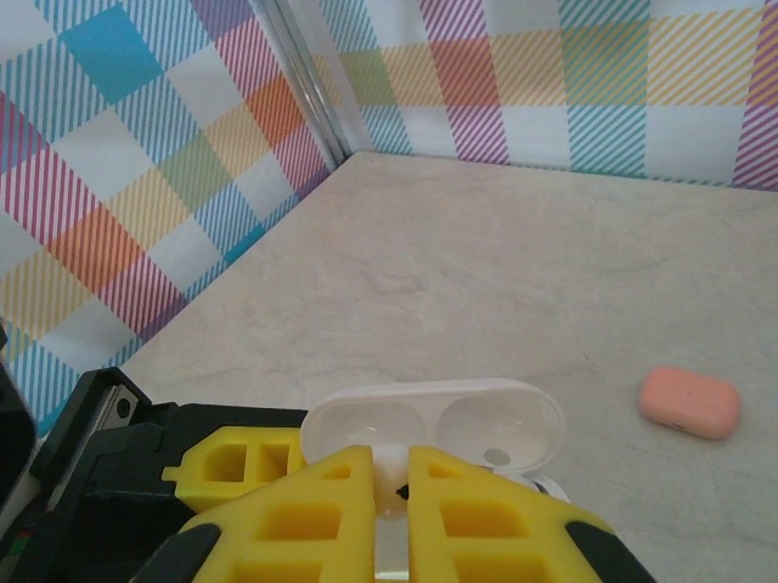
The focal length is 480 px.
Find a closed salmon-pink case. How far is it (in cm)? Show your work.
Location: (691, 402)
Edges: (682, 430), (697, 374)
Apparent size = √((697 − 682)² + (430 − 374)²) = 58 px
Physical size ≈ 4.4 cm
Distance = focal length × physical size / apparent size = 480 × 4.4 / 58 = 36.4 cm
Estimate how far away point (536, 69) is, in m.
0.552
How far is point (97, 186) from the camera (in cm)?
61.1
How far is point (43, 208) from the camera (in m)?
0.572
